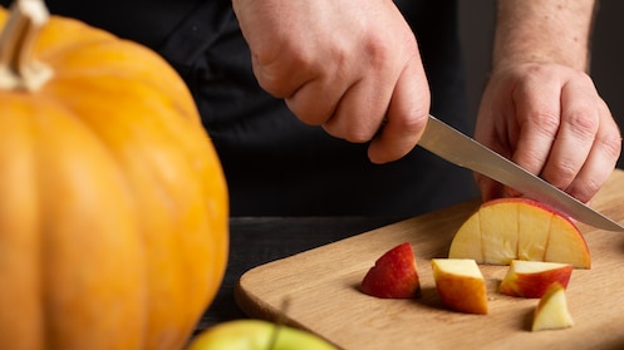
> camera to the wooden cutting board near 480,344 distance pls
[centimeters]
84.5 centimeters
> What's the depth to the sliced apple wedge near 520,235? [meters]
0.957 meters
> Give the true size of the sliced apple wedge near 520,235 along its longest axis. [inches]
3.1 inches
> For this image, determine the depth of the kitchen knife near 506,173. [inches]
38.7 inches
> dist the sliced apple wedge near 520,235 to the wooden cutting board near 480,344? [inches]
5.1 inches
